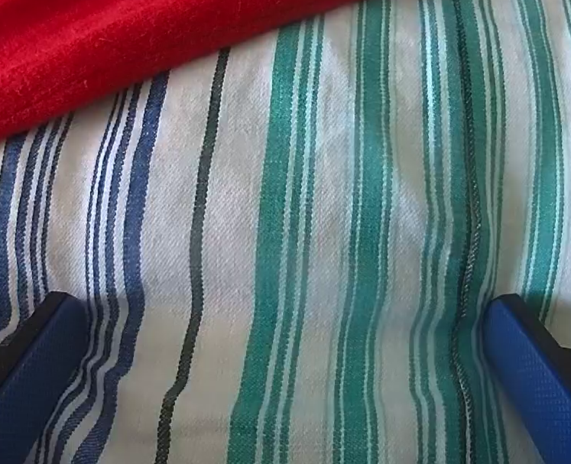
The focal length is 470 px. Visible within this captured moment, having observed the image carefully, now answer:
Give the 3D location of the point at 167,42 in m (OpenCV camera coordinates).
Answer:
(-0.029, -0.046, 0.107)

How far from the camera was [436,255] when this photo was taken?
3.68 inches

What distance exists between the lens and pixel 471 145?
99 millimetres

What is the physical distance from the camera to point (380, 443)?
83mm

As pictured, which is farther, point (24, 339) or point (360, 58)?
point (360, 58)

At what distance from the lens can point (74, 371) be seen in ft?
0.302

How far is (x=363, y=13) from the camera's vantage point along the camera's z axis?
108 millimetres

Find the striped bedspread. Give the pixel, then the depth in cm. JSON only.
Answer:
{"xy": [290, 194], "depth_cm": 9.8}

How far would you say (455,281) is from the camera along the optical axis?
0.093 meters

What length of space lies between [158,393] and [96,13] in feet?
0.342

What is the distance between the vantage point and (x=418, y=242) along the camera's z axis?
9.4 centimetres

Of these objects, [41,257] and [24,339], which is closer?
[24,339]

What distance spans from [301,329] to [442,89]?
62 mm

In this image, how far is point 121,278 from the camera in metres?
0.098

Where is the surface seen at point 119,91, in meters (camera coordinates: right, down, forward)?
(-0.042, -0.034, 0.111)
